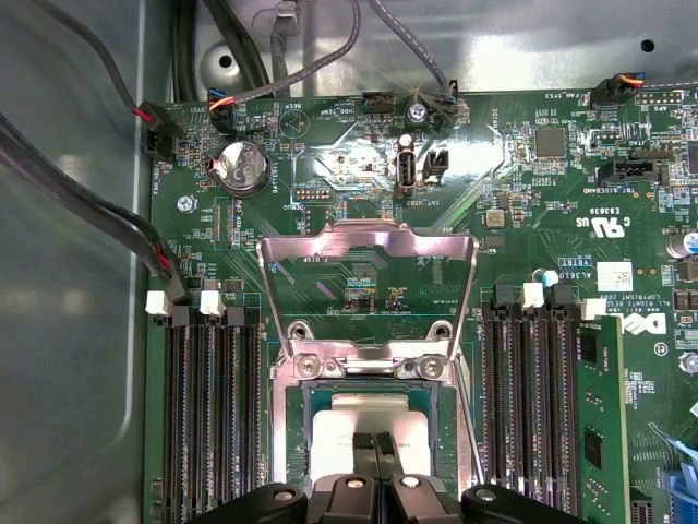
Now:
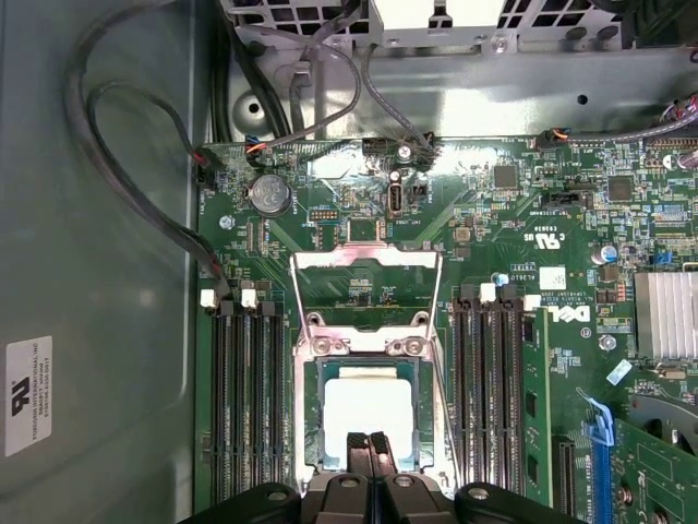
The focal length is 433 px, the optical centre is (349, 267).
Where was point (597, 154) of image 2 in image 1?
[672, 112]
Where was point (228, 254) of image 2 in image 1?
[188, 246]
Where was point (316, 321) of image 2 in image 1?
[303, 333]
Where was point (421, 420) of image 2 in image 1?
[441, 465]
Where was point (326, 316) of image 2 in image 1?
[315, 326]
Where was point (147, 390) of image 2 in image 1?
[61, 431]
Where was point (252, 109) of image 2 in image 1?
[223, 63]
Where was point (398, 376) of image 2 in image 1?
[410, 406]
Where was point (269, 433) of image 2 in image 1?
[240, 481]
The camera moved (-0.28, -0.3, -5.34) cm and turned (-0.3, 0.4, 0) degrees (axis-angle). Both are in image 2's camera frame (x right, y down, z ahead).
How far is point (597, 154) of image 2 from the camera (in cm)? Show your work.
In image 1: (672, 112)
Lens distortion: small
With the camera's turn undone = (672, 112) rotated by (0.3, -0.4, 0) degrees = (668, 110)
Disparity in x = 668 - 597 = 71 px
Pixels from centre = 668 - 349 = 319 px
Depth = (focal length × move right - pixels from centre × move ahead) / disparity = (433 × (-0.28) - 319 × (-5.34)) / 71 = (-121.24 - (-1703.46)) / 71 = 1582.22 / 71 = 22.3 cm
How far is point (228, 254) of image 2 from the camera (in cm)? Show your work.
In image 1: (188, 246)
Lens distortion: small
With the camera's turn undone = (188, 246) rotated by (0.3, -0.4, 0) degrees = (185, 244)
Disparity in x = 185 - 228 = -43 px
Pixels from centre = 185 - 349 = -164 px
Depth = (focal length × move right - pixels from centre × move ahead) / disparity = (433 × (-0.28) - (-164) × (-5.34)) / (-43) = (-121.24 - 875.76) / (-43) = -997 / (-43) = 23.2 cm
